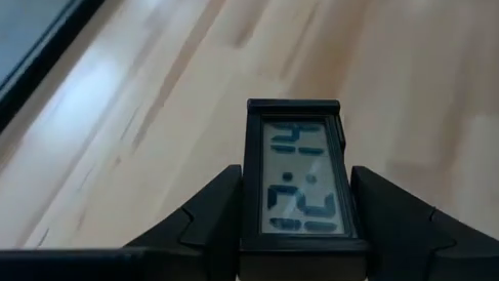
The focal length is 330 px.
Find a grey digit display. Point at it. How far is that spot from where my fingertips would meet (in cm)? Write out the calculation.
Where the fingertips would meet: pixel (295, 187), depth ~ 11.0 cm
Grey digit display: pixel (301, 210), depth ~ 9.1 cm
Ahead = object depth - fingertip depth = 9.1 - 11.0 = -1.9 cm
Right of the fingertips ~ 0.0 cm
Down from the fingertips ~ 0.3 cm
Total distance = sqrt(ahead**2 + right**2 + down**2) = sqrt((-1.9)**2 + 0.0**2 + 0.3**2) = 1.9 cm
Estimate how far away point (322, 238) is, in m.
0.084
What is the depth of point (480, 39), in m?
0.244
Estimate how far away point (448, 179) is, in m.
0.202
